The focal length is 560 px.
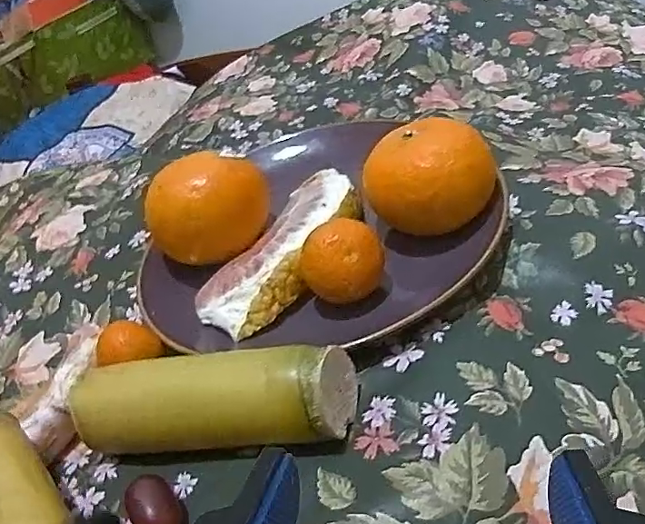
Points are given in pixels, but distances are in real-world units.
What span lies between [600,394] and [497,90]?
1.222ft

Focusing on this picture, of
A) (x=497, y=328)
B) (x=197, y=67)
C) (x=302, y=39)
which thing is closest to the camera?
(x=497, y=328)

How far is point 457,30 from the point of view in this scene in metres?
0.547

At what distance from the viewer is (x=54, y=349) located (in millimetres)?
278

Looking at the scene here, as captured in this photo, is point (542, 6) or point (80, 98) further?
point (80, 98)

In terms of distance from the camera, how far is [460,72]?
0.516 metres

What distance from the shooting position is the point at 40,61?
1.396m

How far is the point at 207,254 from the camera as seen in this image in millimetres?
277

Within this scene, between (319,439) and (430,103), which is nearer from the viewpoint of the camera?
(319,439)

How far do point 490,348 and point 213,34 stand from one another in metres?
1.701

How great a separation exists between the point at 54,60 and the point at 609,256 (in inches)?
62.46

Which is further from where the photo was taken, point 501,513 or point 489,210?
point 489,210

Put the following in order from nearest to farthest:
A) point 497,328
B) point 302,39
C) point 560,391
point 560,391 < point 497,328 < point 302,39

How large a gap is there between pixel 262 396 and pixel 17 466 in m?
0.091

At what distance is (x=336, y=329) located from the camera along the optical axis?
0.777 ft

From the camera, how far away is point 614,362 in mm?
193

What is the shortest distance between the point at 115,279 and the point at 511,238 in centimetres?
21.6

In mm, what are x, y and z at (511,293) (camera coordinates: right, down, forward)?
(82, 13, 235)

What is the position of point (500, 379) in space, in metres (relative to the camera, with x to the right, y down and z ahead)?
(0.064, 0.042, 0.194)

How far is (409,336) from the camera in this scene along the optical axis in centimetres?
22.3

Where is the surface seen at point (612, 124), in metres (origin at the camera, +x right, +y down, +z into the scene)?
(0.203, -0.104, 0.358)

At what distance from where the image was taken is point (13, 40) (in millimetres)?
1386

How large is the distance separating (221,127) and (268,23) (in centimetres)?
120.9
